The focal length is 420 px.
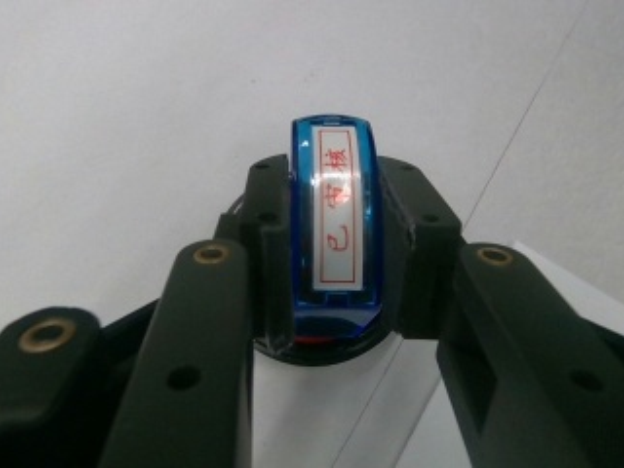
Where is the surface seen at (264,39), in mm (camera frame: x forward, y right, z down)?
(192, -22, -89)

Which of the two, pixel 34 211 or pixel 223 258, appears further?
pixel 34 211

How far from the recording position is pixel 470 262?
0.078 meters

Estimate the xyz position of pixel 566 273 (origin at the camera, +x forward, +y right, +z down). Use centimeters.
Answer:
(15.6, 9.3, 1.5)

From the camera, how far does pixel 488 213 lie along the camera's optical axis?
0.164 m

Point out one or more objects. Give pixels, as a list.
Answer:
- blue stamp (334, 229)

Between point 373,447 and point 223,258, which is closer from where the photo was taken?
point 223,258

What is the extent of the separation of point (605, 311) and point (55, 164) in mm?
217

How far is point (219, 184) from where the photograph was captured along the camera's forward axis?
16.7 centimetres

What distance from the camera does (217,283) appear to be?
71mm

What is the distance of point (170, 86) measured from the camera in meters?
0.183

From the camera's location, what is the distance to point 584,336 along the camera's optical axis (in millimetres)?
61

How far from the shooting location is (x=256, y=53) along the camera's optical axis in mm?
189

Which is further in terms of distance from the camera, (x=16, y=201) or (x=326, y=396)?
(x=16, y=201)

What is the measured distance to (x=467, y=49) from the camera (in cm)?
19.1

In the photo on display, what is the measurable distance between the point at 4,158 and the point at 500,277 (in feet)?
0.624

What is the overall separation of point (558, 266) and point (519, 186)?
3.4 centimetres

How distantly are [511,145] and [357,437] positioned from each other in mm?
128
